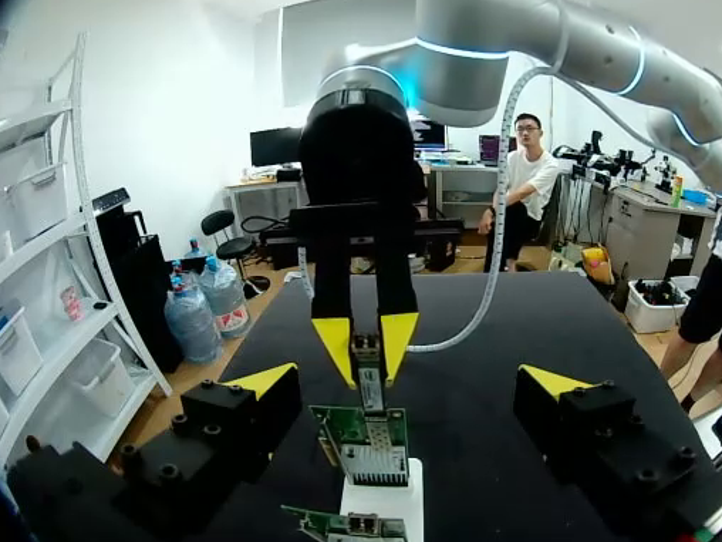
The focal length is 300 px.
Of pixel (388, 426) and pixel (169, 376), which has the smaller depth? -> pixel (388, 426)
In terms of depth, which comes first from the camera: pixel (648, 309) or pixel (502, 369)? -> pixel (502, 369)
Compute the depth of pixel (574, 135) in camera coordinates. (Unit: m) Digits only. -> 2.13
